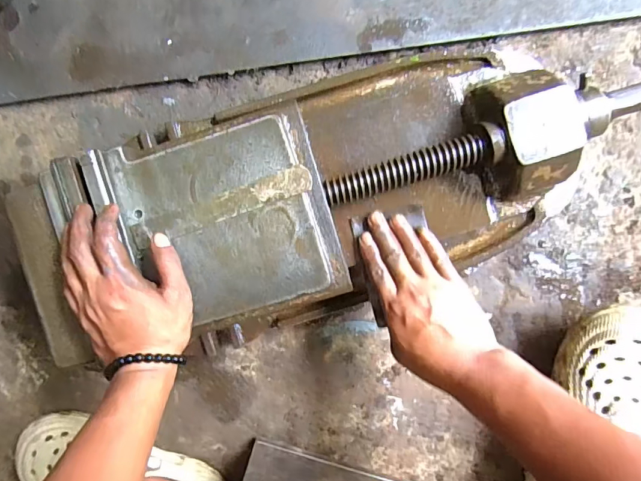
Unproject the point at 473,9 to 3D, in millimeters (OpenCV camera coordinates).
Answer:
(170, -258, 490)

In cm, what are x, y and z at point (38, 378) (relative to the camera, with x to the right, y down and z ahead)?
(-36.9, 18.0, 53.0)

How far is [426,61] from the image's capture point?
0.47 meters

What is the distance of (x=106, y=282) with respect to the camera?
1.078 ft

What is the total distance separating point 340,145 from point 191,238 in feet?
0.56

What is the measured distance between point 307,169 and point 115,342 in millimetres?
215

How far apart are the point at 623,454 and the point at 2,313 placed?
0.64 m

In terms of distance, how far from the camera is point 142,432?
11.63 inches

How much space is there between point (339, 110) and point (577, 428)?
32.0 cm

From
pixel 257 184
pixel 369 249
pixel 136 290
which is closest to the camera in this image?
pixel 136 290

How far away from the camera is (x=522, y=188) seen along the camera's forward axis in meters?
0.39

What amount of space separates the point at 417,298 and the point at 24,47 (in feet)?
1.77

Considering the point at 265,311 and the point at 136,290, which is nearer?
the point at 136,290

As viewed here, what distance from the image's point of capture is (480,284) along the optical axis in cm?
51.2

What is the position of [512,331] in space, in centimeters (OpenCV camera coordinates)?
(22.0, 10.6, 51.4)

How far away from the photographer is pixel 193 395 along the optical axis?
0.53 metres

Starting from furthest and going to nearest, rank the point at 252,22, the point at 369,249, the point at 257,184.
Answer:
the point at 252,22 → the point at 369,249 → the point at 257,184

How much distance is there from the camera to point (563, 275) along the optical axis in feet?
1.68

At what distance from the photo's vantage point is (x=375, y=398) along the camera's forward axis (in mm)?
522

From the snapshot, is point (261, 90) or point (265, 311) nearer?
point (265, 311)

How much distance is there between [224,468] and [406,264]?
35.6 centimetres

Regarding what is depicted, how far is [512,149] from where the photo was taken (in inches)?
14.65

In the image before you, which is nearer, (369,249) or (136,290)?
(136,290)
